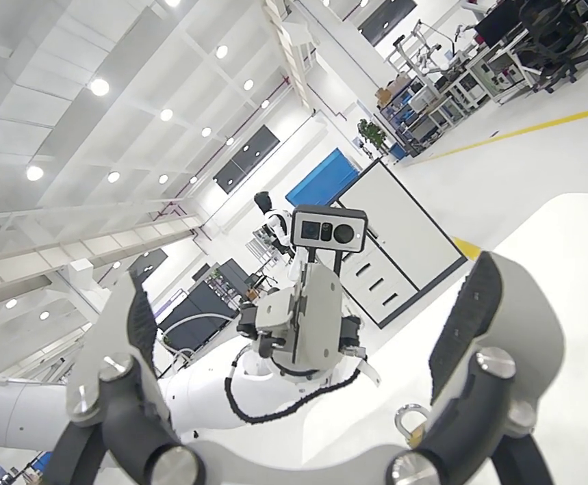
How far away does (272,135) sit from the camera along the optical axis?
6384 millimetres

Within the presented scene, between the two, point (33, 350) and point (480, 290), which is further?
point (33, 350)

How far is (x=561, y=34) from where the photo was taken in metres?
3.40

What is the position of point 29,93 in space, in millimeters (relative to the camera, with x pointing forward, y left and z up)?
(2973, 2526, 1435)

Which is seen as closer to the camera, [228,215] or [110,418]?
[110,418]

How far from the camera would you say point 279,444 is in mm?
2172

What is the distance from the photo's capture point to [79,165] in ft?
14.12

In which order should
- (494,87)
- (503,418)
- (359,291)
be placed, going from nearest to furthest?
(503,418), (359,291), (494,87)

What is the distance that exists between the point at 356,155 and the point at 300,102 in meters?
1.49

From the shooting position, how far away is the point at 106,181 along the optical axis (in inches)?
194.87

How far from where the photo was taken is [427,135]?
5.82 metres

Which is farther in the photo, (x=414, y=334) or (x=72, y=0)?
(x=72, y=0)

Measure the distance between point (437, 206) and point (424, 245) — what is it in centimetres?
165.8

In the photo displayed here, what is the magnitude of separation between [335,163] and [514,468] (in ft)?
7.31

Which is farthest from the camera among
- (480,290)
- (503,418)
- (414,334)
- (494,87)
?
(494,87)

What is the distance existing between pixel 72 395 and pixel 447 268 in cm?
224.7

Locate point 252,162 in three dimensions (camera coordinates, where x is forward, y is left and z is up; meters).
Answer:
(6.367, 0.771, 1.517)

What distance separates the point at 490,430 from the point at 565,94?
440.1cm

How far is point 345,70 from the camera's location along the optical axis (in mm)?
5013

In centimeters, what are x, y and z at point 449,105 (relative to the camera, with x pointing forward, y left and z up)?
(555.0, -258.3, 224.6)

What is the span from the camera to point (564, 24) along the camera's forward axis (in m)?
3.36

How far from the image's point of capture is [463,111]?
5481 mm

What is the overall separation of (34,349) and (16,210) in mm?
2712
